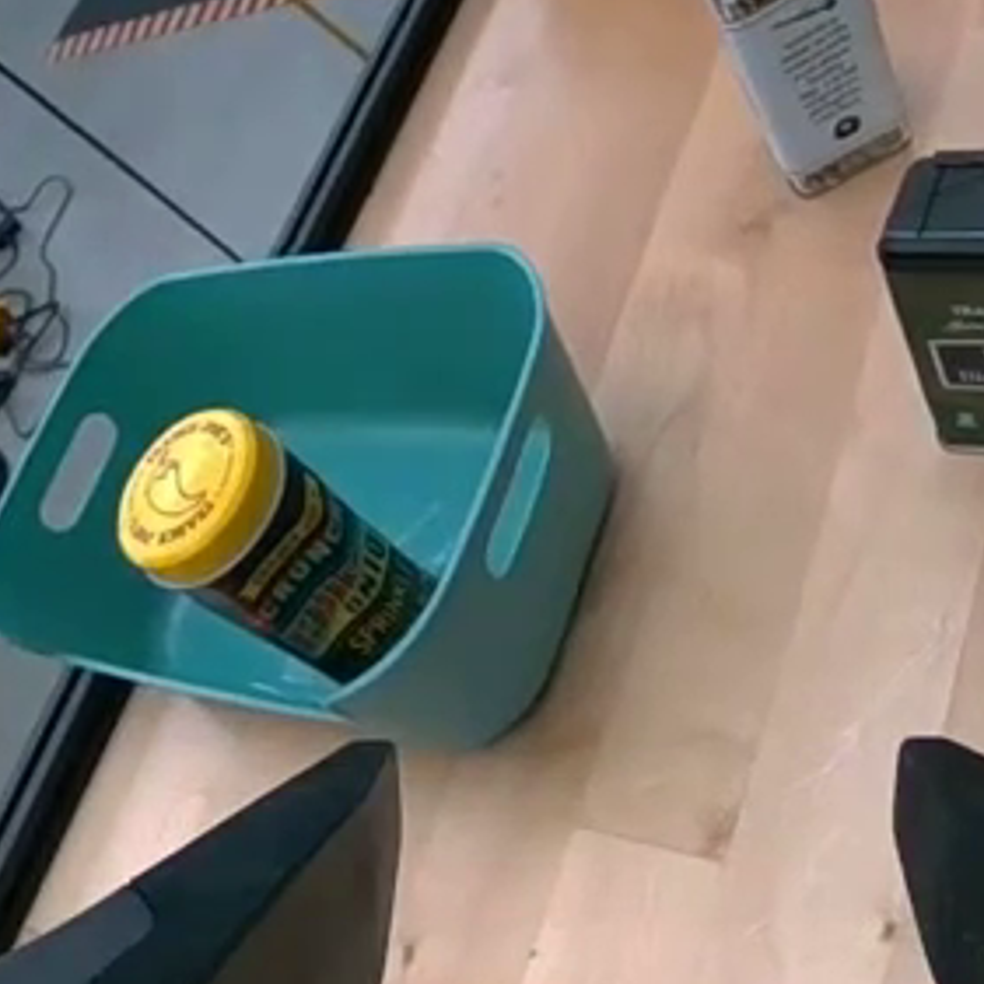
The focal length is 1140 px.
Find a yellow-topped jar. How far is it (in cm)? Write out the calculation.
Pixel: (236, 527)
Opposite edges: (218, 611), (323, 485)
Apparent size = √((323 − 218)² + (611 − 485)²) = 164 px
Physical size ≈ 4.4 cm
Distance from the camera = focal length × physical size / apparent size = 1140 × 4.4 / 164 = 30.6 cm
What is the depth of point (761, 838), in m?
0.30
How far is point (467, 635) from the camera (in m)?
0.30
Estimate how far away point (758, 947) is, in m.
0.29
